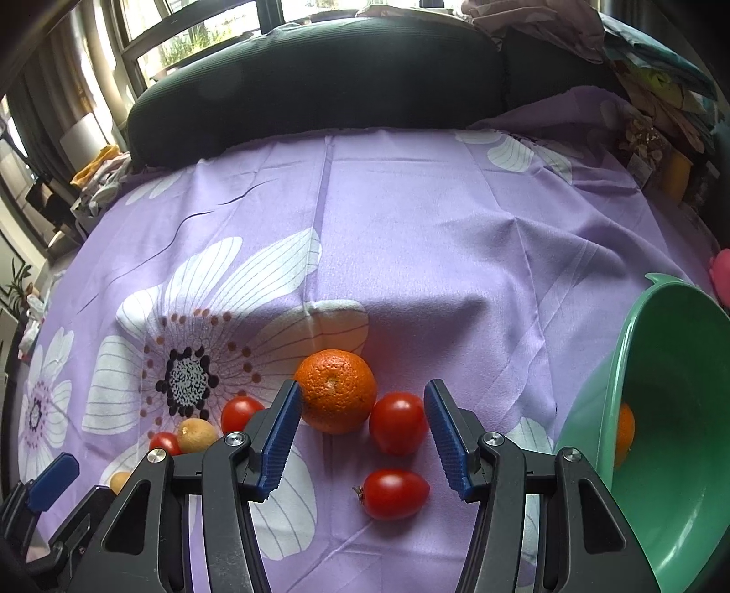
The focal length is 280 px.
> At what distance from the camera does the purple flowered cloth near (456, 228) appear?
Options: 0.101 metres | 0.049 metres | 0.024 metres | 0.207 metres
0.207 metres
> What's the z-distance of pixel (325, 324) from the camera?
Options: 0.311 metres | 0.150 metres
0.150 metres
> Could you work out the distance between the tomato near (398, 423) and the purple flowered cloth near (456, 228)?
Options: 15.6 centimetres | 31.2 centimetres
15.6 centimetres
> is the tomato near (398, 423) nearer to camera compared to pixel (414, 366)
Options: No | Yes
Yes
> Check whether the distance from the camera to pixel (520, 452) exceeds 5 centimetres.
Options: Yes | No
Yes
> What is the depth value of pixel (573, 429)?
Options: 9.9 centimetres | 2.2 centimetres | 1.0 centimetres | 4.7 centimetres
9.9 centimetres
